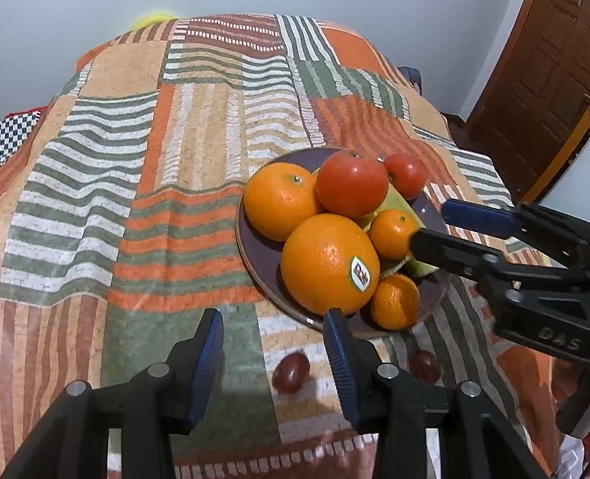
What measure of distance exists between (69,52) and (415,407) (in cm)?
142.2

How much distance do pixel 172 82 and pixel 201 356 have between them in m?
0.367

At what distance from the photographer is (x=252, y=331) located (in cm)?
18.2

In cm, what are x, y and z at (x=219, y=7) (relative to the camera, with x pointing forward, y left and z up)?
(86.5, 29.0, 95.8)

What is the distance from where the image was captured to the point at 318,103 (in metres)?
0.371

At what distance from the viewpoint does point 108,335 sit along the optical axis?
0.146 metres

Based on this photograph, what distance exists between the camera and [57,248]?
0.574 feet

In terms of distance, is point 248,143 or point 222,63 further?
point 222,63

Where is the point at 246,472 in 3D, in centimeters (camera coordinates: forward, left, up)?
(12.3, 2.5, -13.4)

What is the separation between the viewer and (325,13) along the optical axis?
40.08 inches

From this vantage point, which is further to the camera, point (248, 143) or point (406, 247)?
point (248, 143)

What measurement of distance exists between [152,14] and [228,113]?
99.4 centimetres

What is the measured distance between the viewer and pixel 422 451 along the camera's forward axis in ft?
0.148

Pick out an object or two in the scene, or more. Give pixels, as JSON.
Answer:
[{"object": "bedspread", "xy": [212, 401]}]

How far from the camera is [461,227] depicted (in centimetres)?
17.1

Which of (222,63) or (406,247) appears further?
(222,63)

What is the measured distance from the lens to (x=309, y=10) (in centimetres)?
99.0

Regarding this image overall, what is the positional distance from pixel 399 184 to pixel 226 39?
1.258 ft
